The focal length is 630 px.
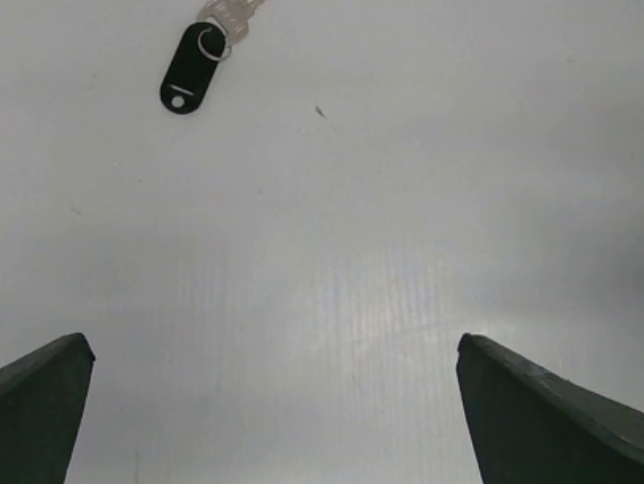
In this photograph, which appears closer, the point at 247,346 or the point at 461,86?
the point at 247,346

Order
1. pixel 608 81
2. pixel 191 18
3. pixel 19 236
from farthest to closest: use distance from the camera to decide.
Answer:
pixel 608 81, pixel 191 18, pixel 19 236

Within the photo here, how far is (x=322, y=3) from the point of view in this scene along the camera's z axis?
0.325 m

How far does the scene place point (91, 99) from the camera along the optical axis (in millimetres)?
305

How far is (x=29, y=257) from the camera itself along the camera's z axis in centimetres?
29.3

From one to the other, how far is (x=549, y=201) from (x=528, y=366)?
0.736ft

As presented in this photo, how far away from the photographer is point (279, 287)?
0.306 m

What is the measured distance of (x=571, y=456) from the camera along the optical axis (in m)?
0.094

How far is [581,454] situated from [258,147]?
245 mm

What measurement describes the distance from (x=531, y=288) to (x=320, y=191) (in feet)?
0.385

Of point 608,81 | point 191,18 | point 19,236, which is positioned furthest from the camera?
point 608,81

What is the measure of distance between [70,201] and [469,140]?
20.2 centimetres

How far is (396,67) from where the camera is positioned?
12.81 inches

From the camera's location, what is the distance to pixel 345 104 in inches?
12.60

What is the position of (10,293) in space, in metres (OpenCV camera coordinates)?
(-0.150, 0.025, 0.290)

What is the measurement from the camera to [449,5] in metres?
0.333

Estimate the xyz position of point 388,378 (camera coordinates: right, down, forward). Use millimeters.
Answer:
(32, 67, 307)

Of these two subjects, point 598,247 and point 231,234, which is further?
point 598,247

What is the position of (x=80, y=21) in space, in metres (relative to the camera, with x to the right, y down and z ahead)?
(-0.121, -0.110, 0.308)

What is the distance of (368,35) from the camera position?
0.326 meters

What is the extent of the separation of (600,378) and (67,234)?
0.900ft

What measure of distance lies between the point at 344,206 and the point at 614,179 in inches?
5.57

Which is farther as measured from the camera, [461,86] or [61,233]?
[461,86]
